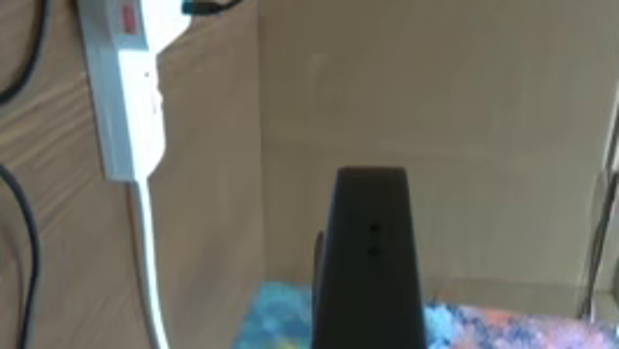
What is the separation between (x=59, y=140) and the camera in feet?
1.61

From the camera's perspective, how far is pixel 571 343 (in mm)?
1010

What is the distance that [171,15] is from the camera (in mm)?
499

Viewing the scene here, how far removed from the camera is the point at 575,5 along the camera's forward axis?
0.83 metres

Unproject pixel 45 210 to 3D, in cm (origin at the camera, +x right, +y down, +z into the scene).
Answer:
(-16.0, 2.3, 47.8)

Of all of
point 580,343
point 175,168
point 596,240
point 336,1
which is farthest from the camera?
point 580,343

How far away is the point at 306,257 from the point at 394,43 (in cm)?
32.0

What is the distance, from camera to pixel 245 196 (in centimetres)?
91.0

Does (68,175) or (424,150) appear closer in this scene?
(68,175)

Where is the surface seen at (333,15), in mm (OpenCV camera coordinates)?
(30, -183, 885)

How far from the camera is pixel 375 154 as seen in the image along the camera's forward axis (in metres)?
0.95

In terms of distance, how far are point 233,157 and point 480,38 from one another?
31.1cm

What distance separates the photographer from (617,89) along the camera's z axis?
854 millimetres

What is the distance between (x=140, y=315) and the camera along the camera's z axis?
0.64 m

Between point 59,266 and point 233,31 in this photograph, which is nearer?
point 59,266

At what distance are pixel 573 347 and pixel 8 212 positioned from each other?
31.99 inches

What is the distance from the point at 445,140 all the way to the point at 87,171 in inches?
20.01

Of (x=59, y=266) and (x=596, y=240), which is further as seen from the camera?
(x=596, y=240)

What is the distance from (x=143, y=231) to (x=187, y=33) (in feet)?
0.61

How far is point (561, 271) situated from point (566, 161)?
0.16 meters

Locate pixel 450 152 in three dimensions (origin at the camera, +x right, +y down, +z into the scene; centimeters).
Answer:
(17.5, -2.7, 92.7)

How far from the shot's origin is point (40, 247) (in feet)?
1.57

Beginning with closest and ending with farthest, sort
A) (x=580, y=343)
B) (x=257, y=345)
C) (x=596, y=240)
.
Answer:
(x=596, y=240) < (x=580, y=343) < (x=257, y=345)
